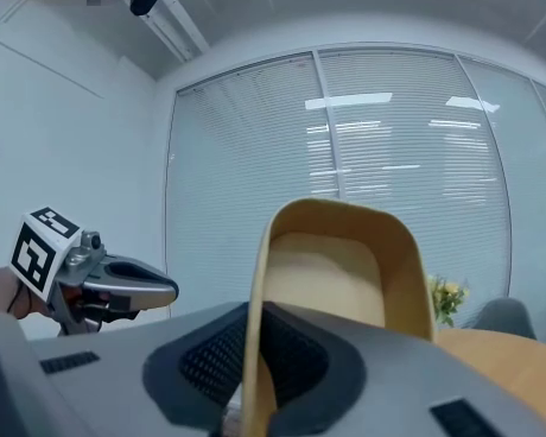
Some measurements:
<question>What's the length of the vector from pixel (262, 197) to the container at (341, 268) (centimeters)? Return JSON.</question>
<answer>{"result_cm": 79.8}</answer>
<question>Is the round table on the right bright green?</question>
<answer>No, it's a light wood colour.</answer>
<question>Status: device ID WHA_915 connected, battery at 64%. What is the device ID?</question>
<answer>WHA_915</answer>
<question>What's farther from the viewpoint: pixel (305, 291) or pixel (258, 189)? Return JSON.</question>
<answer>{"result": "pixel (258, 189)"}</answer>
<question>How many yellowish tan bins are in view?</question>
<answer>There is one yellowish tan bin.</answer>
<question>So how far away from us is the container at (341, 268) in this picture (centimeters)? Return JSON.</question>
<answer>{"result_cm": 15.3}</answer>
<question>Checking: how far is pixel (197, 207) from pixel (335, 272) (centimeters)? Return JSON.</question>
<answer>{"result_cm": 98.9}</answer>
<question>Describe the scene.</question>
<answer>A yellowish tan bin is held up close to the camera, in front of a glass wall with closed white blinds. On the left, a hand holds a grey device with a black and white marker on it. On the right are a wooden table, some pale yellow flowers and a grey chair.</answer>
